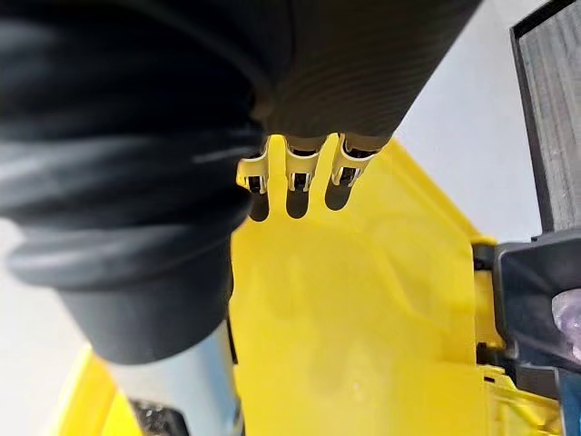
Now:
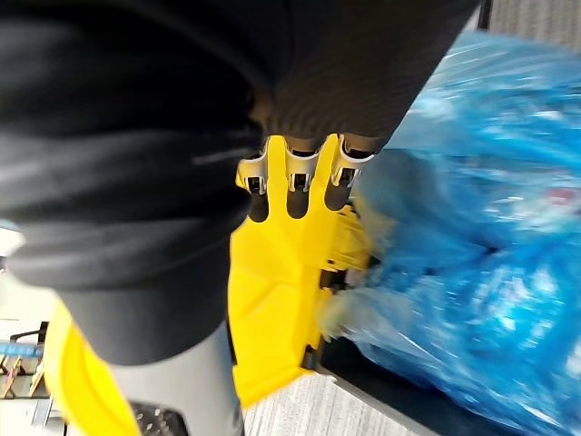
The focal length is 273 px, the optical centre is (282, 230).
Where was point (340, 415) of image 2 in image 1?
out of view
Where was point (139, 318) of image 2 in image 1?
on the gripper
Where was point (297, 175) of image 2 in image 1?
on the gripper
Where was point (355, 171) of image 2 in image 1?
on the gripper
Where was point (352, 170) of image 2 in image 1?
on the gripper
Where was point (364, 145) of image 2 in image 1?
on the gripper
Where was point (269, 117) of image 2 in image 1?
on the gripper
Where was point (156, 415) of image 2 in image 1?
on the gripper
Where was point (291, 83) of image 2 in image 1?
on the gripper
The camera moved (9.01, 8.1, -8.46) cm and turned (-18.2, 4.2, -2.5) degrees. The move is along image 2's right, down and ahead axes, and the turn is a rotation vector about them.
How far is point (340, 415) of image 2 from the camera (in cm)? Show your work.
Match in image 1: out of view, so can't triangulate
Estimated depth ≈ 70.3 cm
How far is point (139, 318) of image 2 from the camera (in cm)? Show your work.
Match in image 1: it moves with the camera, so can't triangulate
Estimated depth ≈ 5.4 cm
